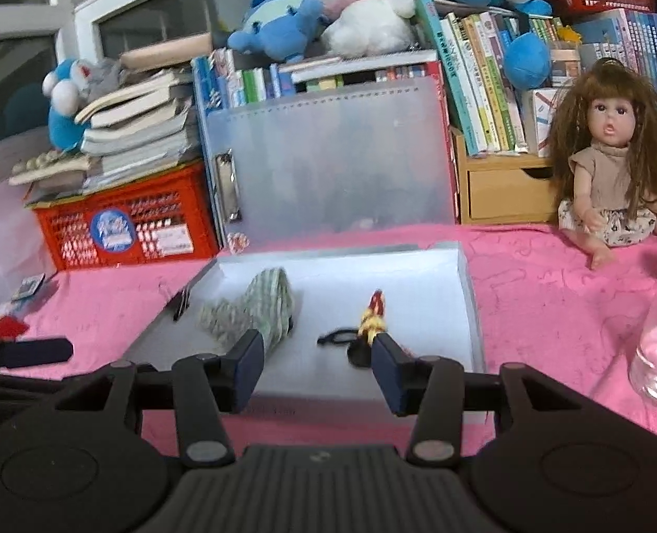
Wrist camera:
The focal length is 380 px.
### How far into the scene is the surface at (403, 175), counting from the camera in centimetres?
51.3

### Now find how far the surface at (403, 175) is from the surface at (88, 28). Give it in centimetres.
80.3

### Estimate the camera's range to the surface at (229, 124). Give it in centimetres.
50.8

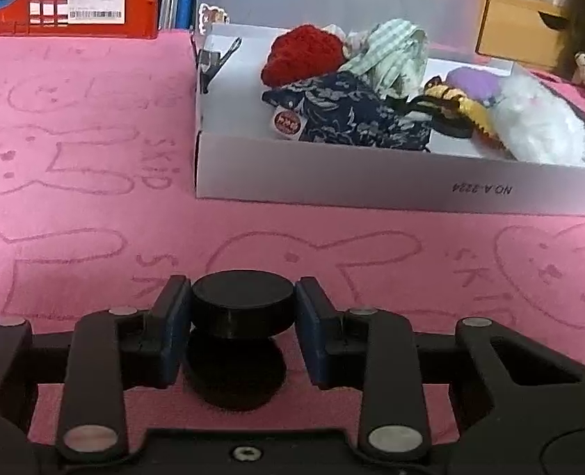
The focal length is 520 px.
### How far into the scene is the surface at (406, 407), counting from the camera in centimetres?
7.2

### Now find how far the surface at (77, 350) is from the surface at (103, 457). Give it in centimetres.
2.9

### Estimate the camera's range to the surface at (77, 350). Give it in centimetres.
8.3

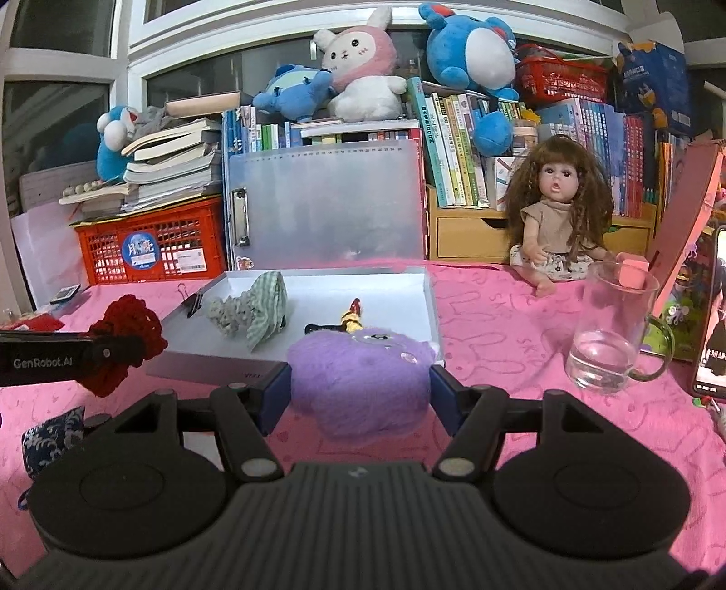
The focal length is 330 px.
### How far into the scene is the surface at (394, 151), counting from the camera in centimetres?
52.8

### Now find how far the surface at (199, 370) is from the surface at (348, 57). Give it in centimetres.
60.9

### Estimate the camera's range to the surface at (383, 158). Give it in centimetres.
53.2

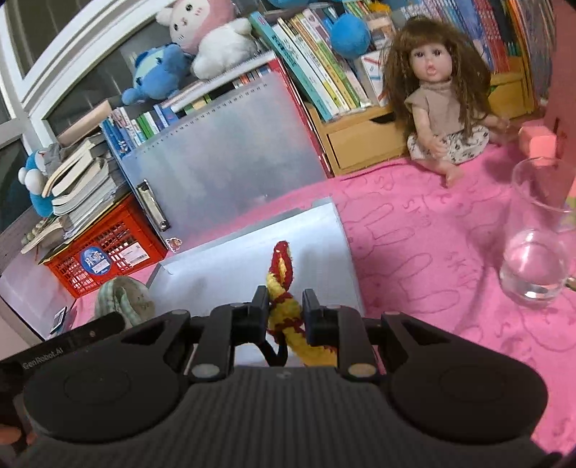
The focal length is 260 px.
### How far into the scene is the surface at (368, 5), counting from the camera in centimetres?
35.9

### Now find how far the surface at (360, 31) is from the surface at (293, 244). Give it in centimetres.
36.8

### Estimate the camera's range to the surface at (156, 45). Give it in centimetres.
52.0

